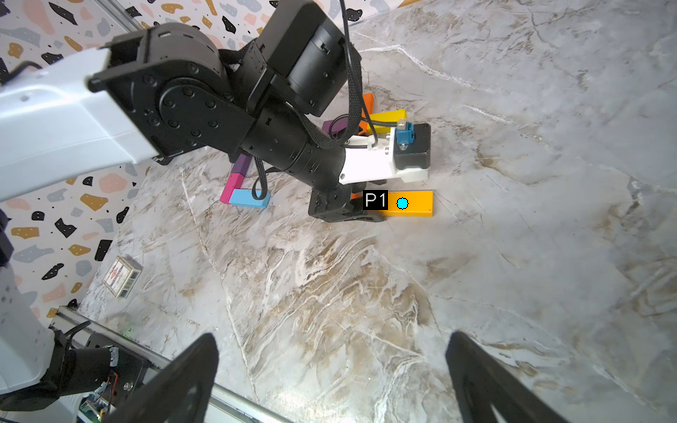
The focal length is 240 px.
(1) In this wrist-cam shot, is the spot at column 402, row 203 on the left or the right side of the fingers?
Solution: right
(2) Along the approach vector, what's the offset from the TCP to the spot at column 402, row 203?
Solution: 8.9in
